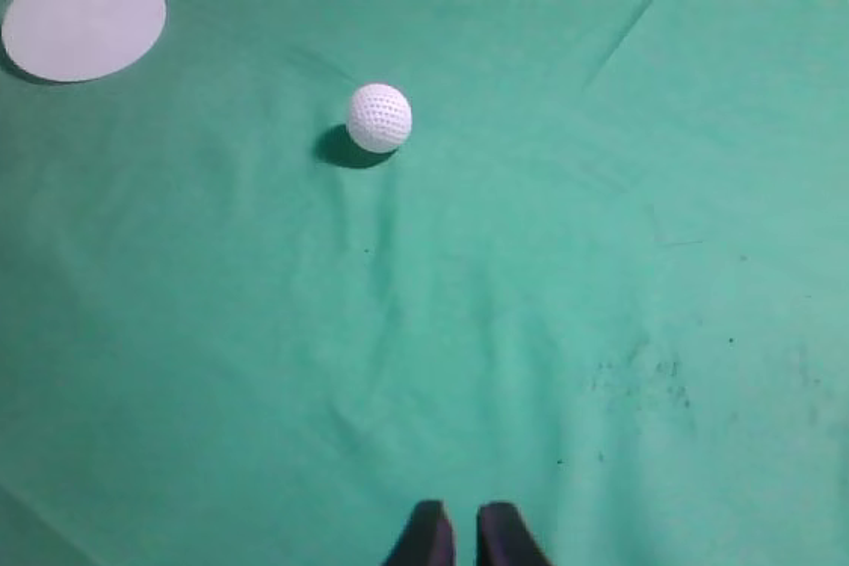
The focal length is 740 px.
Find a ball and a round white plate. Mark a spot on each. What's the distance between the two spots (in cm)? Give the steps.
Ball: pixel (378, 116), depth ≈ 43.4 cm
Round white plate: pixel (70, 41), depth ≈ 54.2 cm
Gap across the image ≈ 25.1 cm
Depth gap = 54.2 - 43.4 = 10.8 cm
Straight-line distance = √(gap across the image² + depth gap²) = √(25.1² + 10.8²) = 27.3 cm
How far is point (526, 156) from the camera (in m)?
0.457
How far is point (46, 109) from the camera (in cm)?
51.7
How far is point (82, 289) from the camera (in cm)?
43.0
